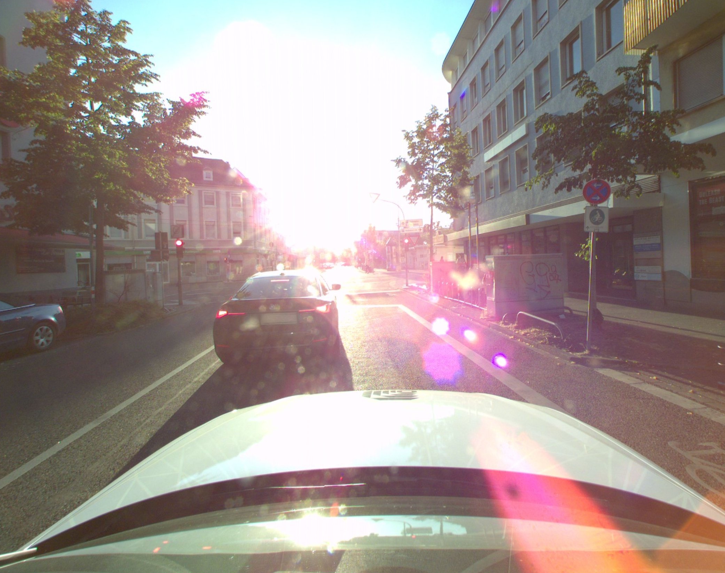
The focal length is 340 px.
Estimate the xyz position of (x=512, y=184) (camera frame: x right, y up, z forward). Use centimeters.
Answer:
(772, 514, 1643)

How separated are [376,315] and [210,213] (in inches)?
1419

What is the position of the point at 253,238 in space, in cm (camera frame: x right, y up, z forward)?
(-1318, 589, 4206)

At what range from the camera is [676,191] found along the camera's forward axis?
27.0ft

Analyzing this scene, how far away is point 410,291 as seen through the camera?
17.4 metres

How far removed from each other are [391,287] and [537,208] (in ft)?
33.3

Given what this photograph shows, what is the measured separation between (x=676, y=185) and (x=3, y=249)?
20371 millimetres

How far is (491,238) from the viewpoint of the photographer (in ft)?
64.8

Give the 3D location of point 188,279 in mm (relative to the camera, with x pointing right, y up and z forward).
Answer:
(-19326, 880, 39298)

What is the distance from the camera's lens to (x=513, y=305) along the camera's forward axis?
28.6 ft

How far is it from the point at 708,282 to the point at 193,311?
16236 millimetres

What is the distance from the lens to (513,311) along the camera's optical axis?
8072 millimetres

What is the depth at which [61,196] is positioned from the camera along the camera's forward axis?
1020 centimetres

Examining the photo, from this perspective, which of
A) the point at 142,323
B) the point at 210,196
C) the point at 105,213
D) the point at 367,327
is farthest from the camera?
the point at 210,196

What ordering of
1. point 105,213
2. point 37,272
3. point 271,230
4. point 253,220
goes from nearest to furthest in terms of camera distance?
point 105,213 → point 37,272 → point 253,220 → point 271,230

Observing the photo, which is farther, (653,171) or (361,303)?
(361,303)

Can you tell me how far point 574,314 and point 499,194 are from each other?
11209mm

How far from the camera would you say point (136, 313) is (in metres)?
10.9

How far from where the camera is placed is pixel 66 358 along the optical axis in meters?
6.86

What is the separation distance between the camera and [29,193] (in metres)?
10.3

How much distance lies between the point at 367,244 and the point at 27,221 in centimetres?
5132

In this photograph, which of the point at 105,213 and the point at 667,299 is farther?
the point at 105,213
